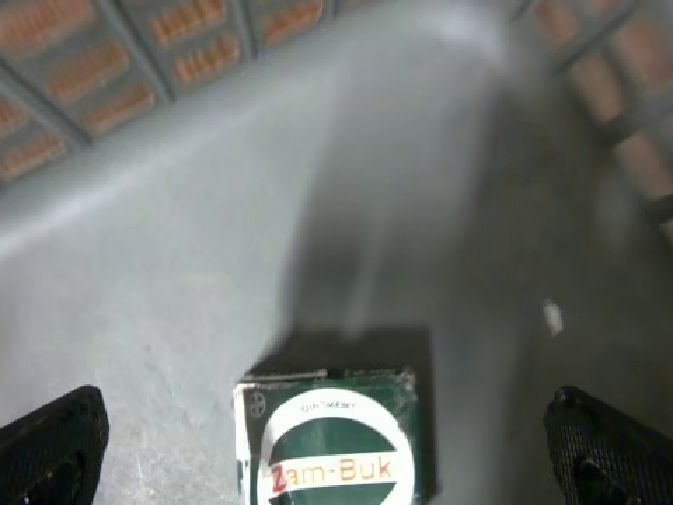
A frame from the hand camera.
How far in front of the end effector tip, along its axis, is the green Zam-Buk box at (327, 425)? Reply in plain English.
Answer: Ignoring sideways offset, the green Zam-Buk box at (327, 425) is ahead of the fingertips along the gripper's pointing direction by 37 millimetres.
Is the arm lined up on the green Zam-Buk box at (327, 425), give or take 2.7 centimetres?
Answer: No
